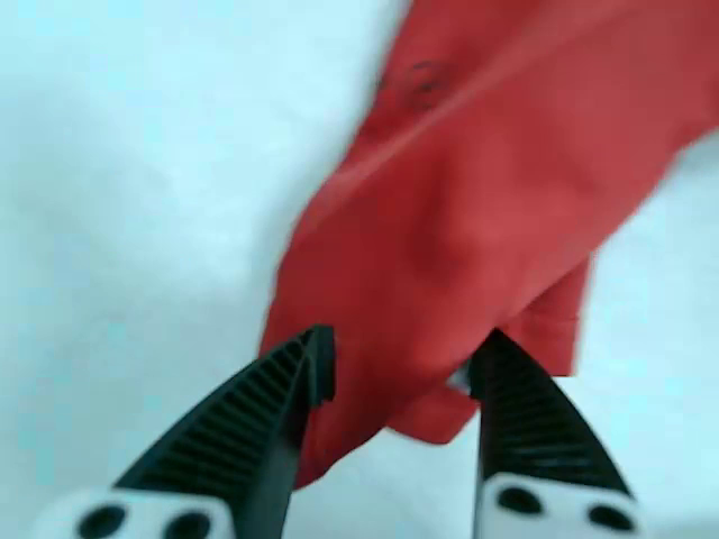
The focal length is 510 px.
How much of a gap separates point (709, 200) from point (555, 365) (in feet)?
0.203

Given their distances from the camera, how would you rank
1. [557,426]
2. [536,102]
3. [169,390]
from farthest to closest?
1. [169,390]
2. [536,102]
3. [557,426]

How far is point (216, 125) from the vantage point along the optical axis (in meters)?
0.151

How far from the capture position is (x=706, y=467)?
16.6 centimetres

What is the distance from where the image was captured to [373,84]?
143mm

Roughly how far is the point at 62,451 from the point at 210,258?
0.113 m

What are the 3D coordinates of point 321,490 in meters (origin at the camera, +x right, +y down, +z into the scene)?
(-0.009, 0.083, 0.187)

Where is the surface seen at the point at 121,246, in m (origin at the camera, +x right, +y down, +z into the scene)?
(-0.073, -0.005, 0.167)

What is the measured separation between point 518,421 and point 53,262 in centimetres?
15.7

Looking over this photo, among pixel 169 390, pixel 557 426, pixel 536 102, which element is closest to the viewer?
pixel 557 426

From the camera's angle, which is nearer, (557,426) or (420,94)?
(557,426)

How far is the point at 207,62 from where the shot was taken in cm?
14.6

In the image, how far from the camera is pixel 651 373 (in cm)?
15.8

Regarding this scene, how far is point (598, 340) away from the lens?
0.512ft

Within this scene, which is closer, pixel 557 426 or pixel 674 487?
pixel 557 426

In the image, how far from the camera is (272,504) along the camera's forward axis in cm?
9.0

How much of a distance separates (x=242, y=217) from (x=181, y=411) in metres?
0.079

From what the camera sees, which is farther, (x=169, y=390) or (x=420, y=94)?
(x=169, y=390)

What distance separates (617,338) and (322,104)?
0.367 feet

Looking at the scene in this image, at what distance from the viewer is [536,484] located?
7.7cm

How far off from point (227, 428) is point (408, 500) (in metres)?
0.115

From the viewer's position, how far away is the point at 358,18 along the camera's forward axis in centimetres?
13.8

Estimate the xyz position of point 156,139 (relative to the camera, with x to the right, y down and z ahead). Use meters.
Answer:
(-0.058, -0.037, 0.154)
